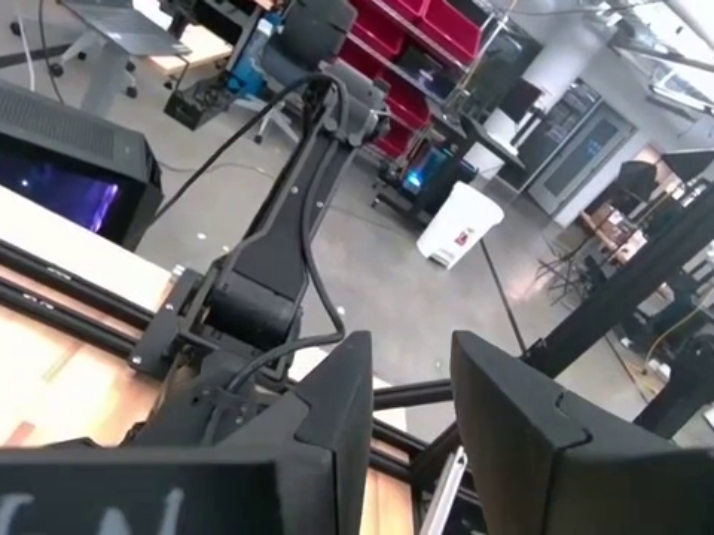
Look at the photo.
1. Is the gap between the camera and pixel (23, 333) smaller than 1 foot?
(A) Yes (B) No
(B)
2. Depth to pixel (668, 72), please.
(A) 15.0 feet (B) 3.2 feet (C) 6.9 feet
(A)
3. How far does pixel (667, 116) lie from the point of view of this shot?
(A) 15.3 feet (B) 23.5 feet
(A)
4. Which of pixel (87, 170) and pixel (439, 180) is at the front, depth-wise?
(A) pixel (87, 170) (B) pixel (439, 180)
(A)
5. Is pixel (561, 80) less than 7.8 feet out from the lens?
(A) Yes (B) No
(B)
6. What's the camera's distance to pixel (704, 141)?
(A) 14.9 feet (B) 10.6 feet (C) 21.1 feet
(A)
